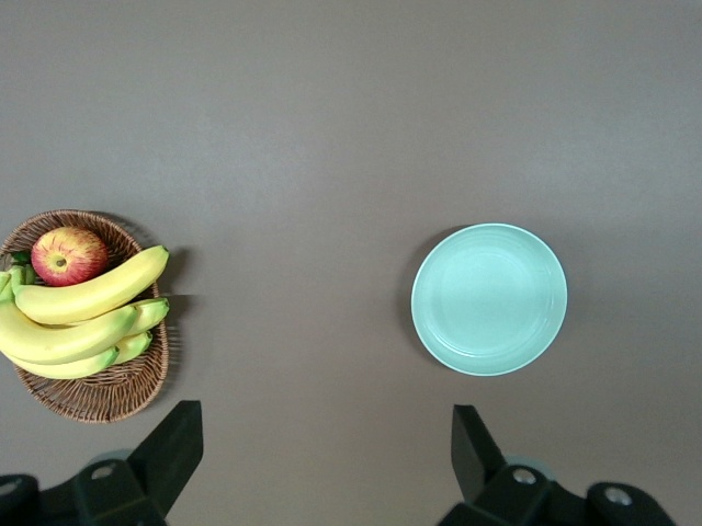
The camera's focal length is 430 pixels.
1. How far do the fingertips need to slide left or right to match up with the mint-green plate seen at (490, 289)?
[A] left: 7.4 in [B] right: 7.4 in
B
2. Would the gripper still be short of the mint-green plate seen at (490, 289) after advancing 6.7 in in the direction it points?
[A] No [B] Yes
B
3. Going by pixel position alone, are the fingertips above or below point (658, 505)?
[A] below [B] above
B
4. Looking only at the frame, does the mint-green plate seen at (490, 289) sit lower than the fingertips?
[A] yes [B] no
B
